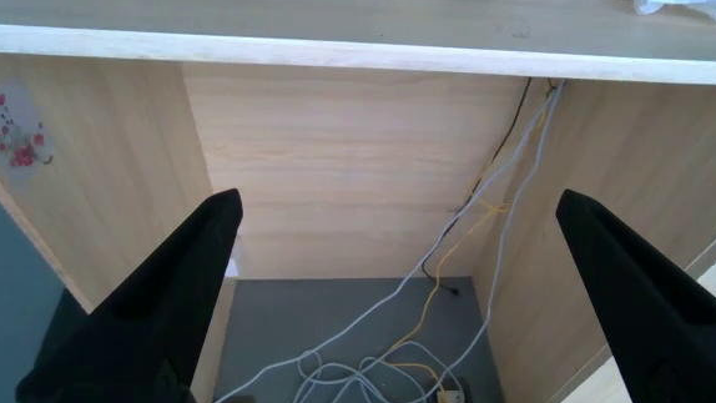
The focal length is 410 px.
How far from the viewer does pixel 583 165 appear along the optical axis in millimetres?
747

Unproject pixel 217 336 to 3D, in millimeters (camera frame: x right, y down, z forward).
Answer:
(-352, 345, 1067)

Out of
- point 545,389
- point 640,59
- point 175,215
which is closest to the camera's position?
point 640,59

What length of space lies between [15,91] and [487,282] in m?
1.056

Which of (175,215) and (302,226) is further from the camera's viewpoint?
(302,226)

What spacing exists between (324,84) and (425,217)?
1.465 feet

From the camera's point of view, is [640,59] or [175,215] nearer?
[640,59]

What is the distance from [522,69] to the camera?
28.9cm

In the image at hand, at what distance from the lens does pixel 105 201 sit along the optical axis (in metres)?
0.540

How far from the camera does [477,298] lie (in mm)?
1210

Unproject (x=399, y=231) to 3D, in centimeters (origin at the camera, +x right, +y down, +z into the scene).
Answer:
(11.7, 8.5, 112.1)

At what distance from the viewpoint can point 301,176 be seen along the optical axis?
0.971 metres

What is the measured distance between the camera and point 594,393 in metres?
0.780

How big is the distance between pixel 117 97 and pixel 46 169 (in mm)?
172

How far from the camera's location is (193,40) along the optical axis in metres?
0.272

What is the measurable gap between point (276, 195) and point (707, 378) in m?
0.969

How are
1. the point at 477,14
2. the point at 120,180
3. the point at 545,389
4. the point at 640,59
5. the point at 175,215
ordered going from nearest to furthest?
the point at 640,59, the point at 477,14, the point at 120,180, the point at 175,215, the point at 545,389

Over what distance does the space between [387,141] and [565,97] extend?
0.362 metres

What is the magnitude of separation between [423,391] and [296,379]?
32.4cm

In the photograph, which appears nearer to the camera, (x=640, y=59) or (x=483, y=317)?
(x=640, y=59)

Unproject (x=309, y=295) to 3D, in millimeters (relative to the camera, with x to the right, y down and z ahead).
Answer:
(-133, 274, 1204)

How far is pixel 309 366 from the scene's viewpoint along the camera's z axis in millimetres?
1071

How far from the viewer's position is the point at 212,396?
101.3 centimetres
